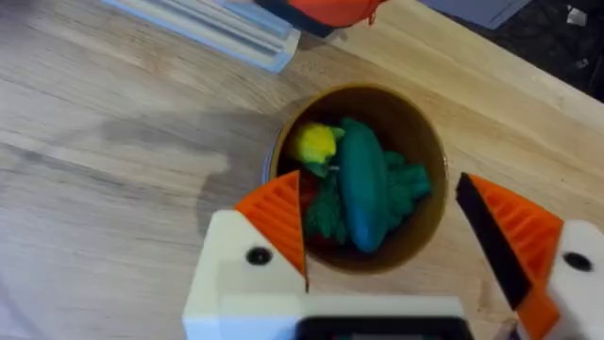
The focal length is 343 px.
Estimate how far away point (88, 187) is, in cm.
27.6
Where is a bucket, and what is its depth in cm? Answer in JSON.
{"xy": [359, 175], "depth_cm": 23.1}
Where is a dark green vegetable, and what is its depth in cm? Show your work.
Position in the image: (364, 194)
Edges: (359, 122), (366, 252)
Size in pixels = √((366 − 359)² + (252 − 122)²) = 130 px
Physical size ≈ 9.3 cm
Depth = focal length × physical size / size in pixels = 343 × 9.3 / 130 = 24.5 cm
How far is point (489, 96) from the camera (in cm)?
40.3
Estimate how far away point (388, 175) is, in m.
0.257
